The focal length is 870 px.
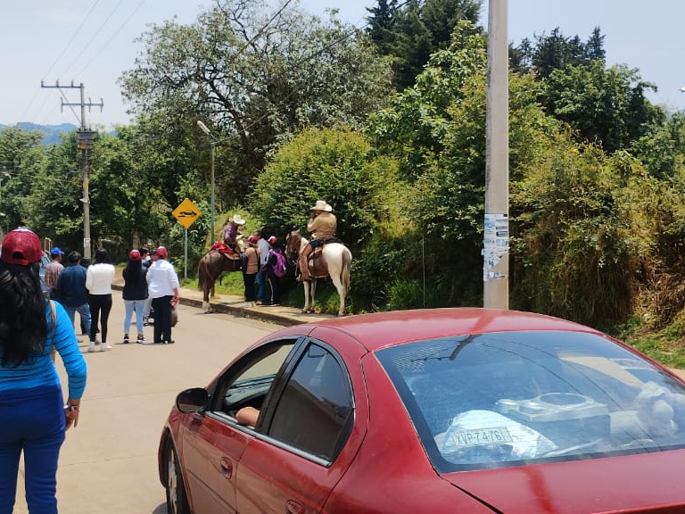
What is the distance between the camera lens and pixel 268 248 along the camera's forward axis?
21.8 m

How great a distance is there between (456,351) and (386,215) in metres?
16.3

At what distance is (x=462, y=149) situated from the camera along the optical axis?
50.9ft

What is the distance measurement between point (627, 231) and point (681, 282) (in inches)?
38.9

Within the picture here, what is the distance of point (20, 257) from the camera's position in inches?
177

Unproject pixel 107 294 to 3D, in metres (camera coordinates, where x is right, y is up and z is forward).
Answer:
(-4.07, -0.66, 14.74)

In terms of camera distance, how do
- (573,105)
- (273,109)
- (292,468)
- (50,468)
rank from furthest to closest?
(273,109) > (573,105) > (50,468) > (292,468)

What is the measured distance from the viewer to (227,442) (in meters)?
4.39

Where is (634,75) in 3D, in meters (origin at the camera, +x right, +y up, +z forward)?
(9.06, 5.66, 28.00)

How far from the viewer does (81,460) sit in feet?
25.3

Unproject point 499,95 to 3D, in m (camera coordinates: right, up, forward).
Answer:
(1.82, 1.87, 10.28)

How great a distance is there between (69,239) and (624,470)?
51455mm

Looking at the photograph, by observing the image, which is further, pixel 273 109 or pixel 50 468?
pixel 273 109

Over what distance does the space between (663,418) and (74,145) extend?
176 feet

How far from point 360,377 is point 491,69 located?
7.55 meters

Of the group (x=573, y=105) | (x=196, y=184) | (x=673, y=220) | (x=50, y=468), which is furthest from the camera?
(x=196, y=184)

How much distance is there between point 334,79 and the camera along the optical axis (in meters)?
34.6

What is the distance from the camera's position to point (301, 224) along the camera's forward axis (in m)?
21.4

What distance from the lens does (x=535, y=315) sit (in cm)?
445

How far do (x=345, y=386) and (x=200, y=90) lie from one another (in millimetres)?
33155

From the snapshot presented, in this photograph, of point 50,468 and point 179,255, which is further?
point 179,255

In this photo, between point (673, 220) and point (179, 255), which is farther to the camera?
point (179, 255)

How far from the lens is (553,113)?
92.6 feet
